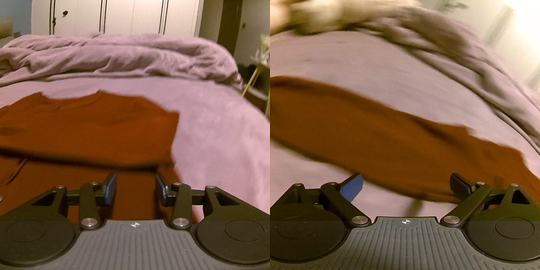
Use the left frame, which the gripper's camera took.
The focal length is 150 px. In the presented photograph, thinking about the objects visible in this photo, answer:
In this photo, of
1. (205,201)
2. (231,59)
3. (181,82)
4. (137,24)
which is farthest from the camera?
(137,24)

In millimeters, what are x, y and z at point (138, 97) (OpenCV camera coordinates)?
(7, -82, 335)

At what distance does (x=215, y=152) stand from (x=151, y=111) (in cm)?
14.3

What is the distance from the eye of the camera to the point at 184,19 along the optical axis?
1.512m

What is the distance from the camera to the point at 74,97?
36.3cm

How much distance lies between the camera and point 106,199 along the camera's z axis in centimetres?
8.8

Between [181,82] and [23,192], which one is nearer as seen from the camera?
[23,192]

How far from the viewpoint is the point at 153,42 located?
58.4cm

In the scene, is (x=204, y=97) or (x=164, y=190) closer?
(x=164, y=190)

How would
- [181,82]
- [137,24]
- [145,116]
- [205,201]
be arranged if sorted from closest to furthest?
[205,201], [145,116], [181,82], [137,24]

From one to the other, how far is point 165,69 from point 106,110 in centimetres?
33.9

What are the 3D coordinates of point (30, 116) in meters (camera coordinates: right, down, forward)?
(-0.219, -0.040, 0.270)

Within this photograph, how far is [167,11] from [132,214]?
216.7cm

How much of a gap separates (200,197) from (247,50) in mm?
2876

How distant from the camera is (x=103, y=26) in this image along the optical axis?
1660mm

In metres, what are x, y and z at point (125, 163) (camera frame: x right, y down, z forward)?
(-0.011, 0.034, 0.186)

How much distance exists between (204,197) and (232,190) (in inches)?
4.86

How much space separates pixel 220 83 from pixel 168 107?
0.395 m

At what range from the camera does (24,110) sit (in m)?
0.292

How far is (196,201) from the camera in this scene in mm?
87

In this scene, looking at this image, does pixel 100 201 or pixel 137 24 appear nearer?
pixel 100 201

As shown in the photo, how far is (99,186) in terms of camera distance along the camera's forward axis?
0.098m

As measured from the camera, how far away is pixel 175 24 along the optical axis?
156.8cm
